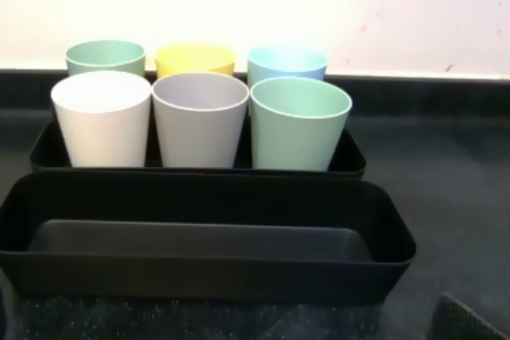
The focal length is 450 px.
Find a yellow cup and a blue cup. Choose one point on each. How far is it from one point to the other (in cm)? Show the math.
Yellow cup: at (183, 57), depth ≈ 43.0 cm
Blue cup: at (293, 58), depth ≈ 42.2 cm
Gap across the image ≈ 10.4 cm
Depth gap = 43.0 − 42.2 = 0.8 cm
Distance = √(gap across the image² + depth gap²) = √(10.4² + 0.8²) = 10.4 cm
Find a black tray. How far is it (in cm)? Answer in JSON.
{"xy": [102, 234], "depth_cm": 33.4}
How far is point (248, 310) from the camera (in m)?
0.28
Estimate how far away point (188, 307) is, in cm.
27.8
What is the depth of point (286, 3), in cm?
44.4
